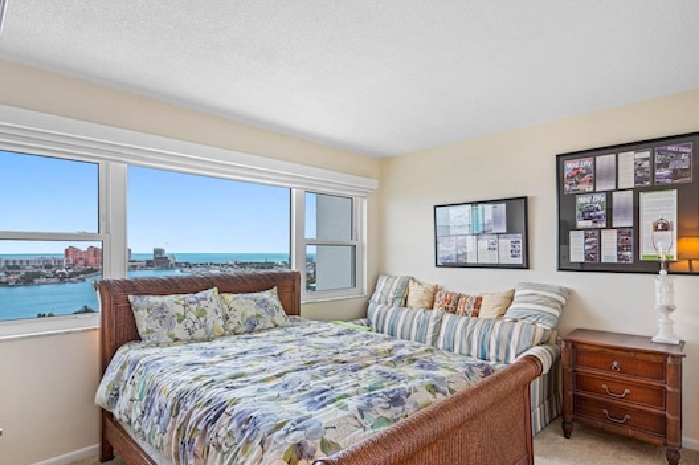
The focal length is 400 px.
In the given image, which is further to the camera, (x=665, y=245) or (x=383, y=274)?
(x=383, y=274)

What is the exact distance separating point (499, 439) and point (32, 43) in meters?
3.22

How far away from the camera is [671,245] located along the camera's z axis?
9.04ft

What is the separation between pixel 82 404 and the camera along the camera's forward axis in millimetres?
2655

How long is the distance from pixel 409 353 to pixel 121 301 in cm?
197

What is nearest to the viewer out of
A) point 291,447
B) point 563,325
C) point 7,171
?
point 291,447

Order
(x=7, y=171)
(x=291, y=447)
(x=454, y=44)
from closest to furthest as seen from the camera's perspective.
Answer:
(x=291, y=447) → (x=454, y=44) → (x=7, y=171)

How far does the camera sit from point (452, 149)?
13.5 ft

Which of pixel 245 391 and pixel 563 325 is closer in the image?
pixel 245 391

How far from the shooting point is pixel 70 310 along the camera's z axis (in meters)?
2.75

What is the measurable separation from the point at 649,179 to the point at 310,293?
10.1 ft

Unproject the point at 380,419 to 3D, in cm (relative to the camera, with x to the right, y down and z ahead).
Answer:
(12, 74, 155)

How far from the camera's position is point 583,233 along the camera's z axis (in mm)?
3159

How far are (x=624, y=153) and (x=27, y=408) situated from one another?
4.43m

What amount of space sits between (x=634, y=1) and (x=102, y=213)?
336 centimetres

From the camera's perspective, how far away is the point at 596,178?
3105 mm

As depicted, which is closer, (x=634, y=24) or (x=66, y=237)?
(x=634, y=24)

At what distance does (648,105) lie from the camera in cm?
292

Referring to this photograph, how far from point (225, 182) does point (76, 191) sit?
1135mm

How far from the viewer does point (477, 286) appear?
12.6ft

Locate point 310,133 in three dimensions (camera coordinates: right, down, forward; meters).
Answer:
(-0.36, -0.93, 3.81)

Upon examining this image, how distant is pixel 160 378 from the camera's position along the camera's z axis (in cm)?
206

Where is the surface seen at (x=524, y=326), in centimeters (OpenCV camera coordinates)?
(135, 72, 299)
